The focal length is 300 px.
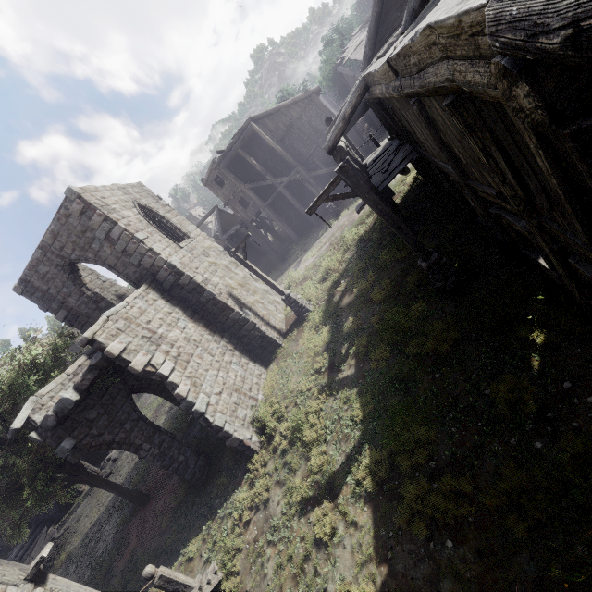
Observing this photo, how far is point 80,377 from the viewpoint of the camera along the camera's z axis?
9562 millimetres

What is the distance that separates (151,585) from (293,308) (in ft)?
38.1

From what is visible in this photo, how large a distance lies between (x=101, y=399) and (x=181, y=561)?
6264 millimetres

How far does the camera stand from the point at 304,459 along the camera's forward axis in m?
9.05

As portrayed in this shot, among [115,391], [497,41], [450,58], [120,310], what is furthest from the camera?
[115,391]

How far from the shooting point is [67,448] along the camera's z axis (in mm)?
9461

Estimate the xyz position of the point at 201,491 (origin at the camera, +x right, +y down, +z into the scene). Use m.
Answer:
(-3.72, 7.68, 11.62)

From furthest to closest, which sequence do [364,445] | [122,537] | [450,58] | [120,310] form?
[122,537] > [120,310] > [364,445] > [450,58]

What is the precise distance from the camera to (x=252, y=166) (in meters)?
28.4

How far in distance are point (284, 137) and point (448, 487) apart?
1127 inches

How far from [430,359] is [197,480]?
10.2 m

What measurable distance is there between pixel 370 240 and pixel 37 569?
667 inches

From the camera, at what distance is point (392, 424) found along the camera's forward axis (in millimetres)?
7297

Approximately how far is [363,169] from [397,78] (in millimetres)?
7404

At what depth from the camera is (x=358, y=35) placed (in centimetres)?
2500

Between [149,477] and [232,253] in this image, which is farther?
[149,477]

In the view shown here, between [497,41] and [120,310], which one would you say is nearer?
[497,41]

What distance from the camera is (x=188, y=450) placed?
40.4 ft

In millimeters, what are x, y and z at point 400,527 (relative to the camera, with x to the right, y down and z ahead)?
(1971, 4388, 5605)

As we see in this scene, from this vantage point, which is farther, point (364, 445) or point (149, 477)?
point (149, 477)

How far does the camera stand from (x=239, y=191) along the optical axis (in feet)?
90.6

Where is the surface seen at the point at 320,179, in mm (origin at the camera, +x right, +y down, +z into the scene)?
(2359, -11171, 28484)

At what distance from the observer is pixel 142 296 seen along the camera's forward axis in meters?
12.3
